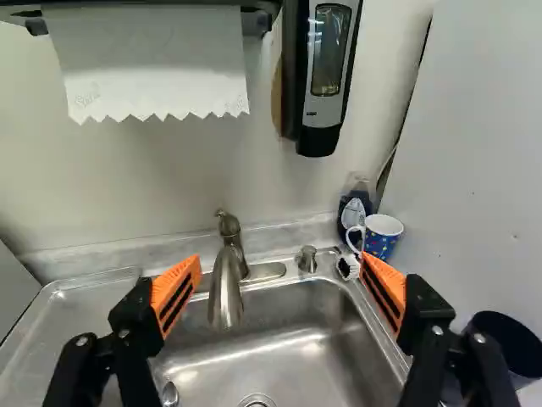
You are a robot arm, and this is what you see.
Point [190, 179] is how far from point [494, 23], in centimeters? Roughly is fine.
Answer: Just about 59 cm.
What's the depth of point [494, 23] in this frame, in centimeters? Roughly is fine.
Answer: I'd estimate 26 cm.
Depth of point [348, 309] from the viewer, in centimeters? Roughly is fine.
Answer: The camera is 50 cm from point [348, 309].
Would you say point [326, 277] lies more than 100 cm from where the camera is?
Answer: Nope
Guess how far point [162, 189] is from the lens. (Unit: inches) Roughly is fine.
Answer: The camera is 19 in from point [162, 189].
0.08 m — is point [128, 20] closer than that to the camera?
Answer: Nope
